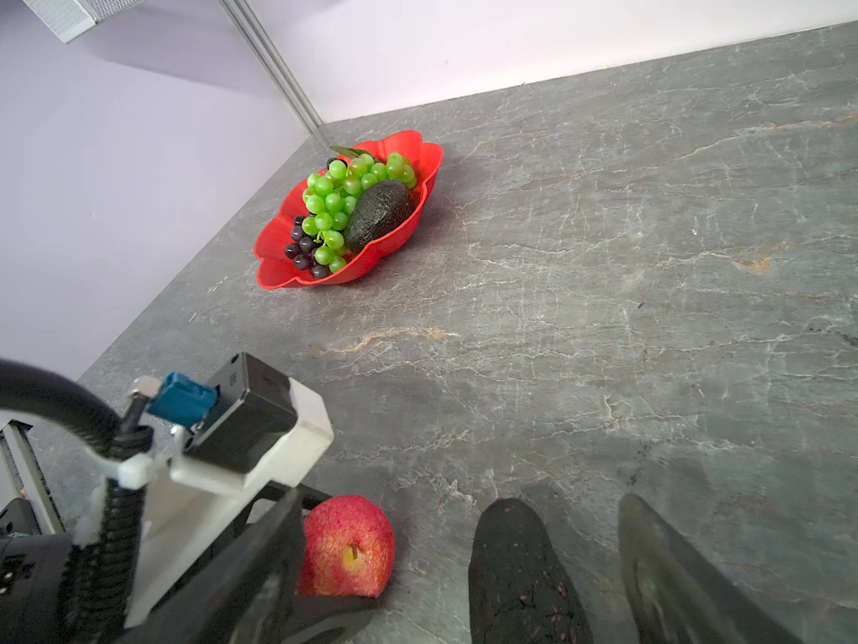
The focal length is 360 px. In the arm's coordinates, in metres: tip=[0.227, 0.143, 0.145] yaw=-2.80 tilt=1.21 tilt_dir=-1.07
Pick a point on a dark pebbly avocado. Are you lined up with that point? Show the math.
Dark pebbly avocado: pixel (518, 575)
Where the gripper would land if lowered vertically: (532, 566)
Error right in the image ≈ -0.005 m
Error up in the image ≈ -0.003 m
Image right, in the arm's axes = (cos(yaw), sin(yaw)) = (cos(-2.80), sin(-2.80)) = (-0.942, -0.335)
Image up, in the arm's axes = (-sin(yaw), cos(yaw)) = (0.335, -0.942)
Move = error right * image right + error up * image up = -0.005 * (-0.942, -0.335) + (-0.003) * (0.335, -0.942) = (0.004, 0.005) m
Target = tip + move = (0.227, 0.143) + (0.004, 0.005) = (0.231, 0.148) m
Length of the move = sqrt(0.004^2 + 0.005^2) = 0.006 m
Lined up (within 0.02 m)? 0.006 < 0.02, so yes
